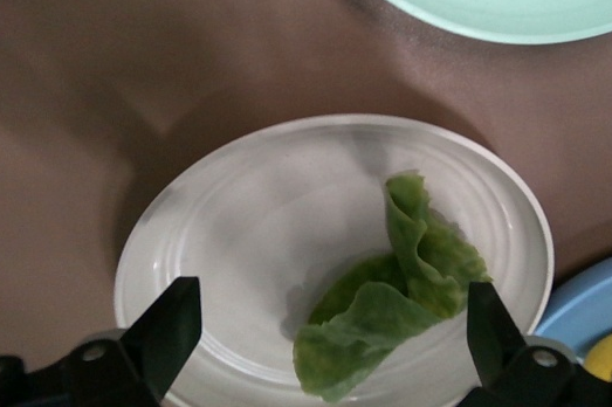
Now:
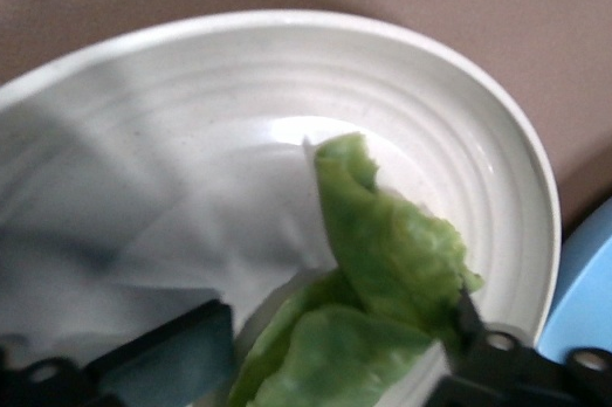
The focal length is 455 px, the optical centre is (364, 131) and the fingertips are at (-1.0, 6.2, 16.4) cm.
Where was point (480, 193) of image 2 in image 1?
[502, 226]
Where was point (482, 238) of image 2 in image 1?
[501, 256]
